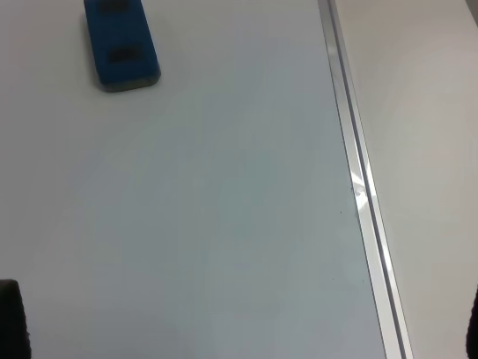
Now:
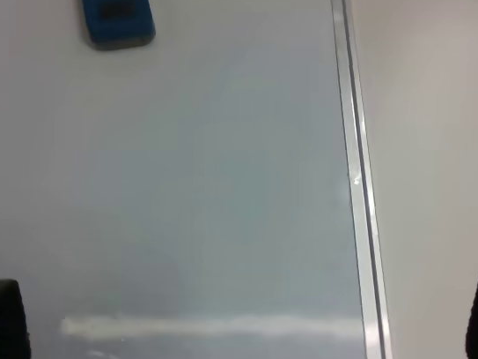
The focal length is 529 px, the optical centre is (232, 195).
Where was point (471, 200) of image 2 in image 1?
[474, 203]
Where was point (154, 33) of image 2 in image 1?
[159, 73]
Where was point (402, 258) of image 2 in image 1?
[413, 261]
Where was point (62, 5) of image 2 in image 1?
[74, 57]
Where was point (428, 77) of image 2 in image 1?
[420, 95]
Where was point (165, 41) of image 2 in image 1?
[170, 81]
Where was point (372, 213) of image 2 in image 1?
[379, 223]
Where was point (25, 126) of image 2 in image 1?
[42, 164]
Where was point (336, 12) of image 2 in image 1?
[328, 45]
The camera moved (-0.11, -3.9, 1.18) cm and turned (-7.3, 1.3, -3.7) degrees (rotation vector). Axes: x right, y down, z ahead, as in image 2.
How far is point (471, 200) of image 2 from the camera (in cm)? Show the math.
In image 1: (474, 203)
Lens distortion: small
Without the rotation = (474, 203) rotated by (7.3, -1.3, 3.7) degrees = (462, 151)
Disparity in y = 151 - 200 = -49 px
Pixels from centre = 151 - 195 = -44 px
Depth = (focal length * move down - pixels from centre * move ahead) / disparity = (529 * (-3.9) - (-44) * 1.18) / (-49) = (-2063.1 - (-51.92)) / (-49) = -2011.18 / (-49) = 41.0 cm
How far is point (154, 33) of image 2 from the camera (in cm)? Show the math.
In image 1: (159, 73)
Lens distortion: small
Without the rotation = (159, 73) rotated by (7.3, -1.3, 3.7) degrees = (154, -6)
Disparity in y = -6 - 33 = -39 px
Pixels from centre = -6 - 195 = -201 px
Depth = (focal length * move down - pixels from centre * move ahead) / disparity = (529 * (-3.9) - (-201) * 1.18) / (-39) = (-2063.1 - (-237.18)) / (-39) = -1825.92 / (-39) = 46.8 cm
